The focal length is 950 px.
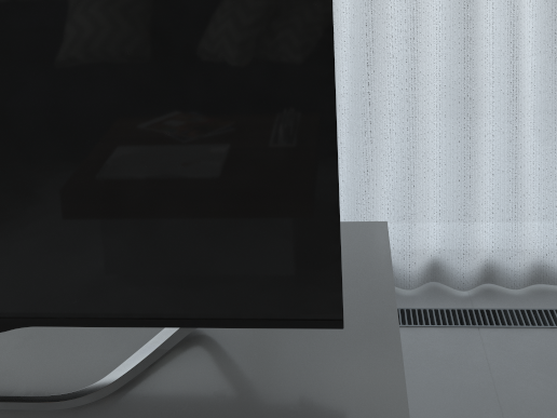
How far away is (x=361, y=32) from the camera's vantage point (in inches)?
109

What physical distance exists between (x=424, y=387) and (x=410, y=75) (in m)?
0.87

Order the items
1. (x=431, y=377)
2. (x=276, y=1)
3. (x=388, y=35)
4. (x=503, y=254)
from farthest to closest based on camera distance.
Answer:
(x=503, y=254) > (x=388, y=35) > (x=431, y=377) > (x=276, y=1)

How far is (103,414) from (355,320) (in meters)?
0.52

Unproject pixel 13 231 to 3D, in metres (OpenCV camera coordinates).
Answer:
(-0.45, 0.04, 1.63)

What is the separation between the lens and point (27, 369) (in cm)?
173

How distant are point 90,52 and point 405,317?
167 cm

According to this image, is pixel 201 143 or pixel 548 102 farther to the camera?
pixel 548 102

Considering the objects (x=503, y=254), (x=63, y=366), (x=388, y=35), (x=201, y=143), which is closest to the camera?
(x=201, y=143)

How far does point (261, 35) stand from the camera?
1.48 m

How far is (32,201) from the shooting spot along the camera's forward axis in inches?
63.2

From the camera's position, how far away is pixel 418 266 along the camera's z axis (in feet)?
9.98

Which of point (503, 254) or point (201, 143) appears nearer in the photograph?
point (201, 143)

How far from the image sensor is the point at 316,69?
1490 millimetres

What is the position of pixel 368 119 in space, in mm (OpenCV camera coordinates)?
(269, -266, 2856)

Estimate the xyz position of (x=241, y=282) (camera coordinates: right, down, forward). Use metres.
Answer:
(-0.06, 0.12, 1.63)

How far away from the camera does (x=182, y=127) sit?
1541 mm

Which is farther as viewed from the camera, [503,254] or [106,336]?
[503,254]

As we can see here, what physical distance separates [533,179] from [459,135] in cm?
28

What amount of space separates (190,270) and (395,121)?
1.41m

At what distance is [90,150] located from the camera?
1567mm

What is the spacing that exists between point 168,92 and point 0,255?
423 mm

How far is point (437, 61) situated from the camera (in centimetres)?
285
